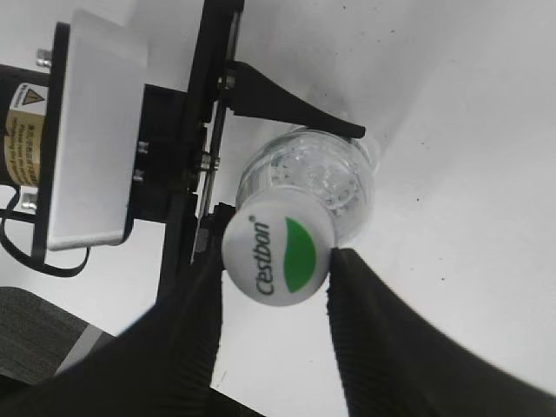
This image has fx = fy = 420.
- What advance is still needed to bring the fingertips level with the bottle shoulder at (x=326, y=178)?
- 6.0 centimeters
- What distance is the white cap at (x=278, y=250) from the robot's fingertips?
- 1.3 centimeters
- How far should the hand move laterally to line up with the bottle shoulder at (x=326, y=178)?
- right 2.2 centimeters
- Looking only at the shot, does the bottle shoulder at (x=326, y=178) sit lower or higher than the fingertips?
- higher
